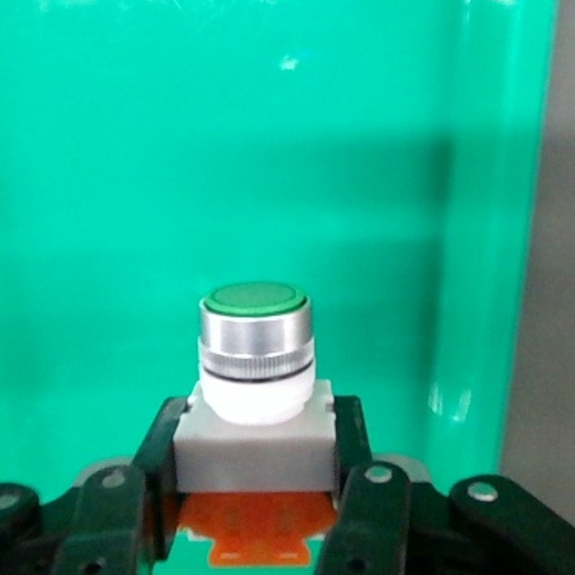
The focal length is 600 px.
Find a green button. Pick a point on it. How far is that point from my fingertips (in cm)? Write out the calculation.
Where the fingertips would meet: at (263, 456), depth ~ 16.4 cm
Green button: at (256, 298), depth ~ 14.7 cm
Ahead = object depth - fingertip depth = 14.7 - 16.4 = -1.7 cm
Right of the fingertips ~ 0.0 cm
Down from the fingertips ~ -4.6 cm
Total distance = sqrt(ahead**2 + right**2 + down**2) = sqrt((-1.7)**2 + 0.0**2 + (-4.6)**2) = 4.9 cm
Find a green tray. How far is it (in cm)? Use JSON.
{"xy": [131, 86], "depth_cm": 24.3}
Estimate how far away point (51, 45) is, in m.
0.24
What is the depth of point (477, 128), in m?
0.23
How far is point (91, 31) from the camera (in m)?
0.24
